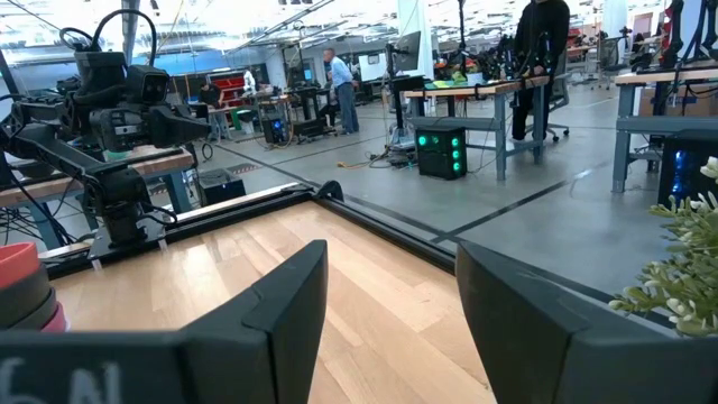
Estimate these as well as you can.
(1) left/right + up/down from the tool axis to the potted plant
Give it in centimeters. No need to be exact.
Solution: 14 right / 5 down
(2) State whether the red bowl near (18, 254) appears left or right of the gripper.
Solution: left
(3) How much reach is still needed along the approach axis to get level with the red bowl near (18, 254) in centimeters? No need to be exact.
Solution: 13
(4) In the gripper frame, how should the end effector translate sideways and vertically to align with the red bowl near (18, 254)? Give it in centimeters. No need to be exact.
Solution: 25 left / 7 down
